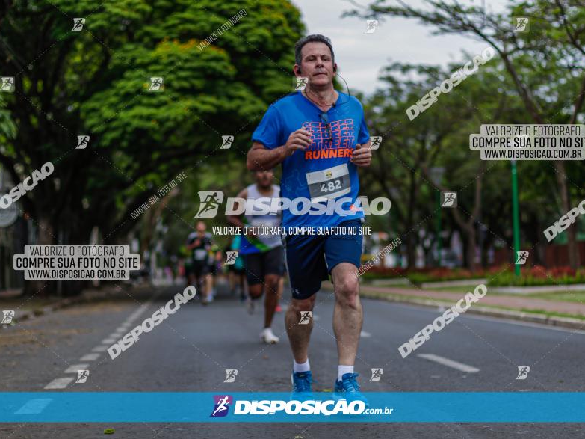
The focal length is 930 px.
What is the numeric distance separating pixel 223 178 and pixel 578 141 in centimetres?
3076

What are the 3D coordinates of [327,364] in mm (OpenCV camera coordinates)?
(316, 1303, 8349)

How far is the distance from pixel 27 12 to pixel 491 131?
1335 cm

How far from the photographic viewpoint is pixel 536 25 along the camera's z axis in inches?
707

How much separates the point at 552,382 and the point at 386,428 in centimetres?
219

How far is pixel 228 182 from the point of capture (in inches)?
1924

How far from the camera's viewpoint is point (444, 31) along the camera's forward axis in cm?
1888

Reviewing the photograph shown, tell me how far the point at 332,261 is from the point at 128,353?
5.06 meters

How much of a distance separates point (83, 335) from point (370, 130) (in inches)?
858

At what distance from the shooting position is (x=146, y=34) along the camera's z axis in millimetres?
23097

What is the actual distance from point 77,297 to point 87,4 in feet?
31.6

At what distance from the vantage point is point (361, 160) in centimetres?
524

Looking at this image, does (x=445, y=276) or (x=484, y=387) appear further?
(x=445, y=276)

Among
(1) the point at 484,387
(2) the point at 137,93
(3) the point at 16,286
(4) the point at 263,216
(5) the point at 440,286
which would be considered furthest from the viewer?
(3) the point at 16,286

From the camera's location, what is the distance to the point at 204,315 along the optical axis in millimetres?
17344

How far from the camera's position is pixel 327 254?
5342mm

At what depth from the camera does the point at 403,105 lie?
3231cm

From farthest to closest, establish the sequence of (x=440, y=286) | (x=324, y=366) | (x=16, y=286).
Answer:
1. (x=16, y=286)
2. (x=440, y=286)
3. (x=324, y=366)

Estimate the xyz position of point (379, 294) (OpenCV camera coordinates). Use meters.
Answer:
(2.56, 2.19, 27.20)

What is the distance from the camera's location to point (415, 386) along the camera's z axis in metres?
6.84

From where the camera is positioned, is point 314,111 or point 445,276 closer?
point 314,111

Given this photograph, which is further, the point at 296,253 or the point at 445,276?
the point at 445,276

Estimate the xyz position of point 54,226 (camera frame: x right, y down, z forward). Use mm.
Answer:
(-6684, 210, 26204)
